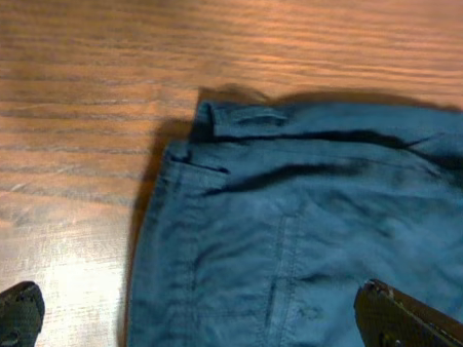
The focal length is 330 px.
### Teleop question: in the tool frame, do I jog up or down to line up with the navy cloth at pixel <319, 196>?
Down.

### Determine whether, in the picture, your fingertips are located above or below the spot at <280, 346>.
Above.

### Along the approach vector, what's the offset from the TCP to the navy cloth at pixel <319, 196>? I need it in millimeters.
139 mm.

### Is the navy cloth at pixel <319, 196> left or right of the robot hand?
Right.

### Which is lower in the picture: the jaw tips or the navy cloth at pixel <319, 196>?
The jaw tips.

